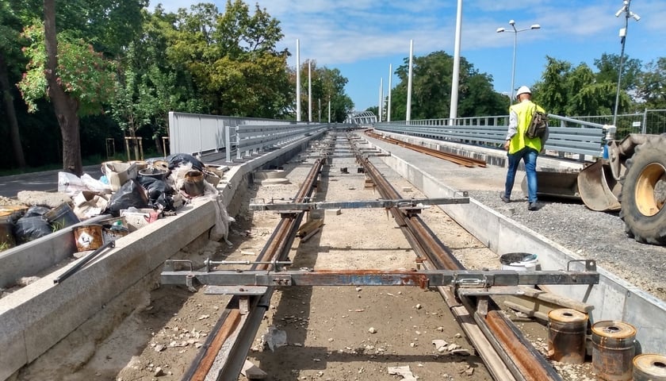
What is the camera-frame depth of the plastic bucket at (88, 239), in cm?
492.6
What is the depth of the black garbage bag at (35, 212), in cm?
550.4
